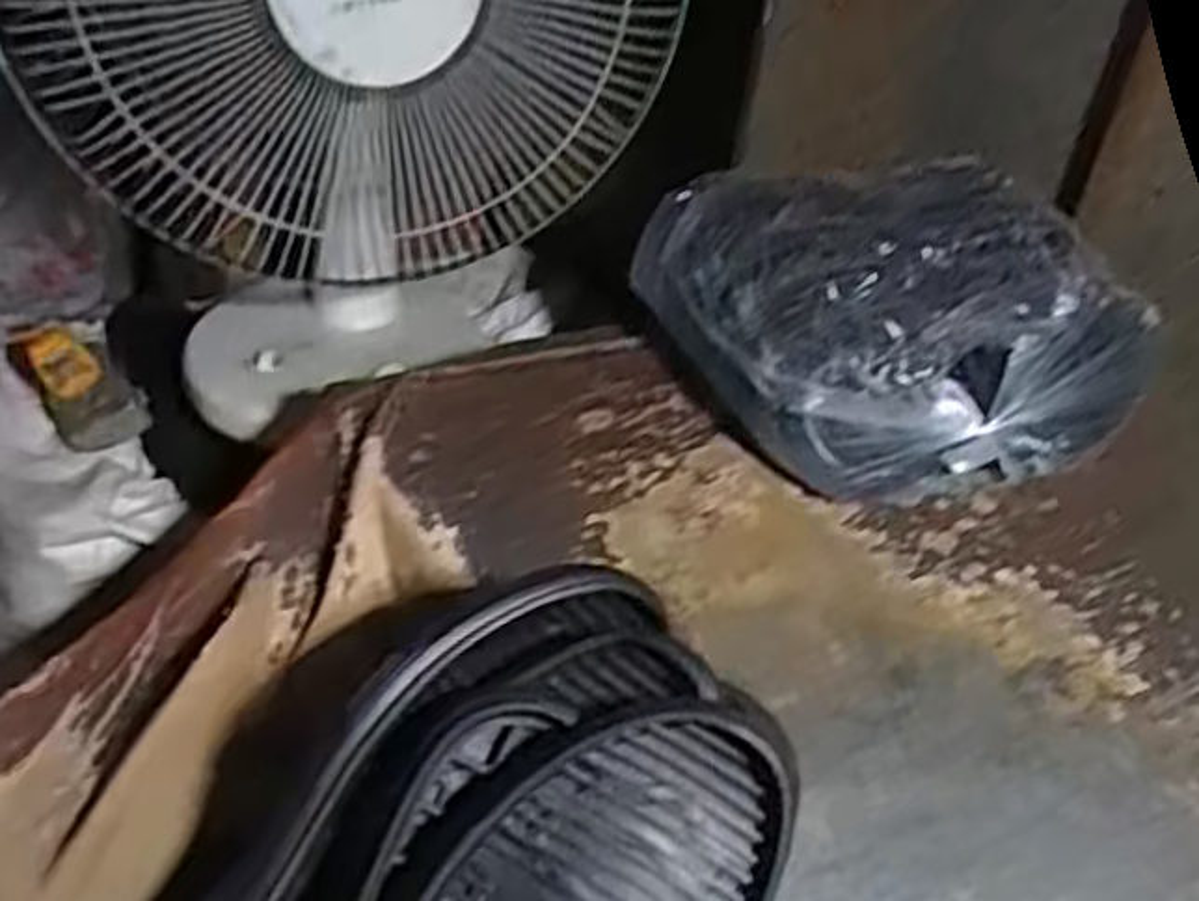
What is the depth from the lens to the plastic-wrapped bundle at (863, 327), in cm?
74.3
